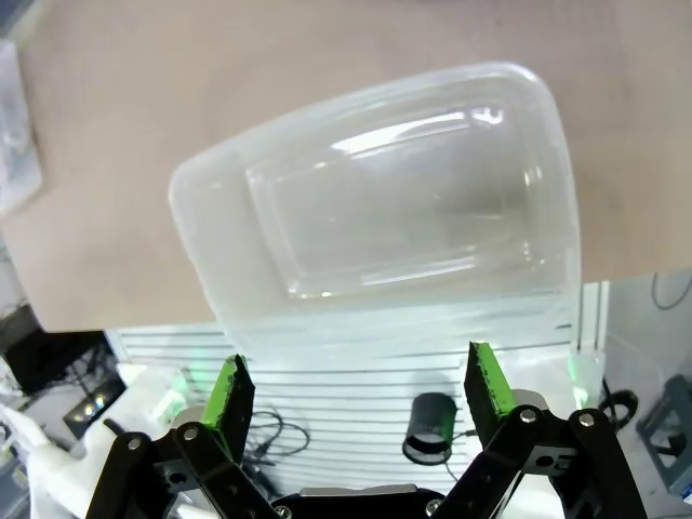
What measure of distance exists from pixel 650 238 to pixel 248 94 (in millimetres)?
441

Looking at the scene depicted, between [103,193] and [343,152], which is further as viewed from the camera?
[103,193]

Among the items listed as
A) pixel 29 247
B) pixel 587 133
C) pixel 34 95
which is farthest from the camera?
pixel 29 247

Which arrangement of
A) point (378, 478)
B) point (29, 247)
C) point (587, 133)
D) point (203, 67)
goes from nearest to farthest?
1. point (587, 133)
2. point (203, 67)
3. point (29, 247)
4. point (378, 478)

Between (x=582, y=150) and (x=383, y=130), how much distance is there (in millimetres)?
190

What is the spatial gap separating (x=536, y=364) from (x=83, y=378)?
2.418 m

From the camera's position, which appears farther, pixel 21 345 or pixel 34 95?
pixel 21 345

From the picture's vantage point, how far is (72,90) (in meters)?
0.432

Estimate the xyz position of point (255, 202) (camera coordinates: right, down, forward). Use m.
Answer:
(-0.100, -0.071, 0.421)

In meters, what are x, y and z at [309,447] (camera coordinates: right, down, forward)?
(-0.080, 0.388, 0.784)

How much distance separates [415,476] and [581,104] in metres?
0.743

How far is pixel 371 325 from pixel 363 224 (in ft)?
0.388

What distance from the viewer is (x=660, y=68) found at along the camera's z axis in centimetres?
24.6

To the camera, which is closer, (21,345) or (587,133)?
(587,133)

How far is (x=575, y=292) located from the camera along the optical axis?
0.866 feet

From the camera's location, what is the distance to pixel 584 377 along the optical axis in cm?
52.4

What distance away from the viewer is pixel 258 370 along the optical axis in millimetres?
730

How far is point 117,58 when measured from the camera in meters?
0.395

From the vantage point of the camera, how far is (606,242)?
1.082 ft

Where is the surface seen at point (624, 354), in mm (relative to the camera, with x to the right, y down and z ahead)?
(1075, 337, 1227)

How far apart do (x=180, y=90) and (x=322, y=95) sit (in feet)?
0.576

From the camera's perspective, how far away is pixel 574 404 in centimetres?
50.5

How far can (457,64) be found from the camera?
30.9 centimetres
